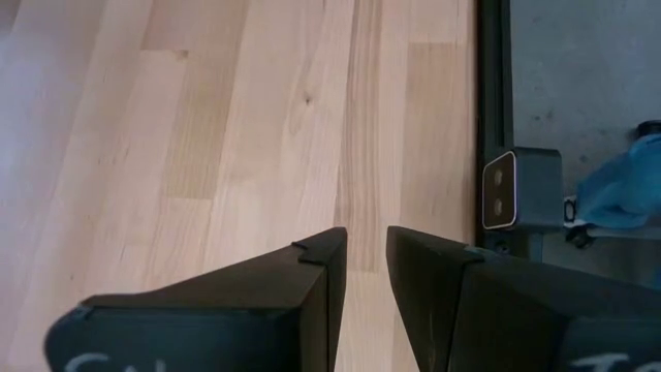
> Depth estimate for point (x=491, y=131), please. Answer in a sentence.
Seen from the camera, point (x=491, y=131) lies at a depth of 24.2 cm.
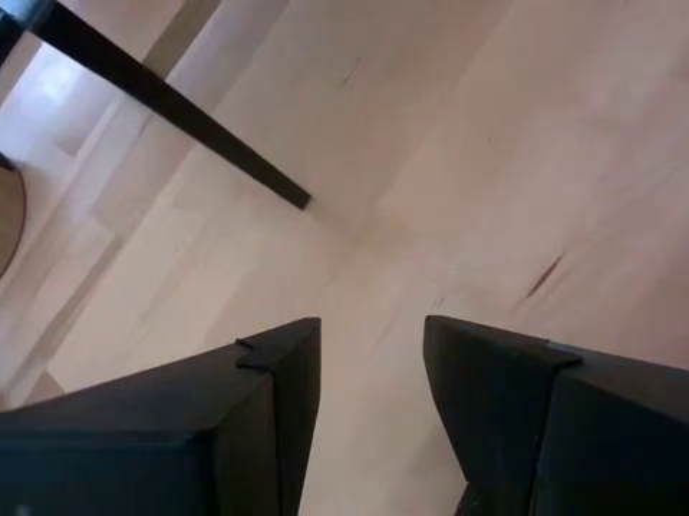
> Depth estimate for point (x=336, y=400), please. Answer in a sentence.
Seen from the camera, point (x=336, y=400) lies at a depth of 25.8 cm.
